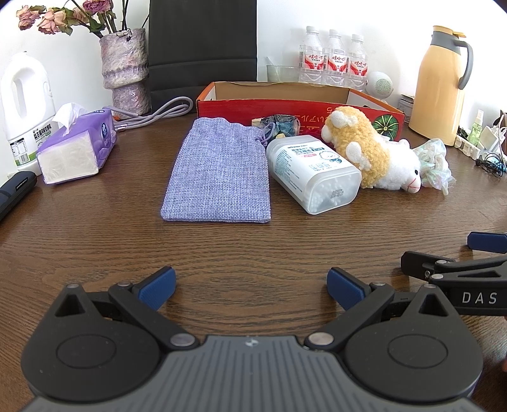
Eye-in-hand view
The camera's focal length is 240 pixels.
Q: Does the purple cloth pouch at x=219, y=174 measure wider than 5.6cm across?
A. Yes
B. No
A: A. Yes
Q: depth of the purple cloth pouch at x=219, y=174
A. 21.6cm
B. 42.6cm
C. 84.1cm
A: A. 21.6cm
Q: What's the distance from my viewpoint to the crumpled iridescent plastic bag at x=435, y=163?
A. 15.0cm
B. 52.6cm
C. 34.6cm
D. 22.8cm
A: D. 22.8cm
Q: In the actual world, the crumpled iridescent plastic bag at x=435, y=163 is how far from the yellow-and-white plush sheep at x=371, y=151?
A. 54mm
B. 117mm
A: B. 117mm
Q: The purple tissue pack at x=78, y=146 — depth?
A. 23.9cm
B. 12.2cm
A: A. 23.9cm
